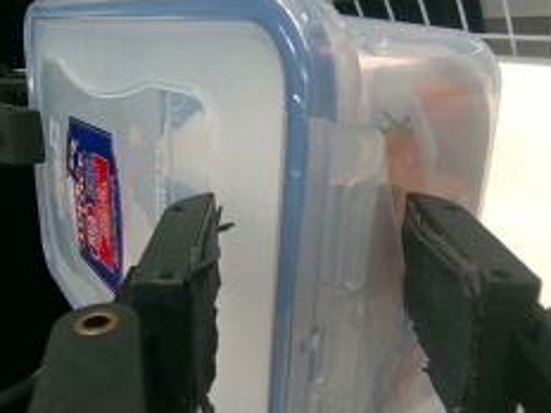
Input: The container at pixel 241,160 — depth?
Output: 105 mm
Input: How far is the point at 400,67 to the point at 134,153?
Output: 106 mm
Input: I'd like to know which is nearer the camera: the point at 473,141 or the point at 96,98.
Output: the point at 473,141
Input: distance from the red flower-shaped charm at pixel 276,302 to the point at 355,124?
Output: I don't see the red flower-shaped charm anywhere in the frame.
